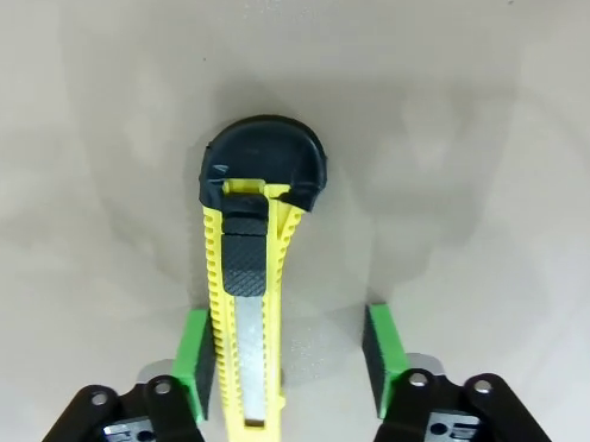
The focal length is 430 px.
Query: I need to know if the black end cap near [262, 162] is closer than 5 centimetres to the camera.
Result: No
